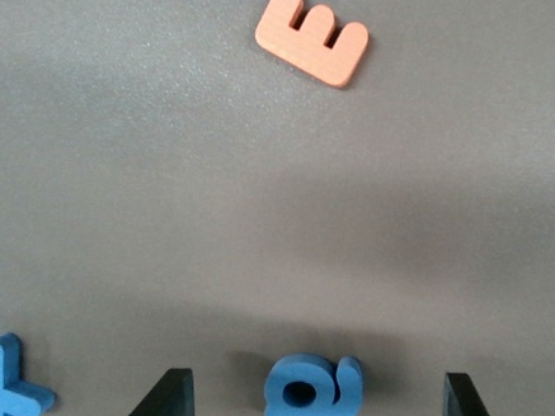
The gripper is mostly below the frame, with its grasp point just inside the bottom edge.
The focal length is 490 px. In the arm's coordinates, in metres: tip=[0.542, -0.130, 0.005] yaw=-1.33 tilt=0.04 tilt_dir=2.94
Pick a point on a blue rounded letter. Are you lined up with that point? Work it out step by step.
Blue rounded letter: pixel (311, 388)
Spot straight below the gripper: (318, 401)
Offset right in the picture ≈ -0.003 m
Offset up in the picture ≈ 0.002 m
Picture right, in the arm's axes = (cos(yaw), sin(yaw)) = (cos(-1.33), sin(-1.33)) = (0.238, -0.971)
Picture up, in the arm's axes = (-sin(yaw), cos(yaw)) = (0.971, 0.238)
Move = offset right × picture right + offset up × picture up = -0.003 × (0.238, -0.971) + 0.002 × (0.971, 0.238) = (0.001, 0.003) m
Goal = tip + move = (0.542, -0.130) + (0.001, 0.003) = (0.543, -0.127) m
Distance to move = √(0.001² + 0.003²) = 0.003 m
Lined up (within 0.02 m)? 0.003 < 0.02, so yes
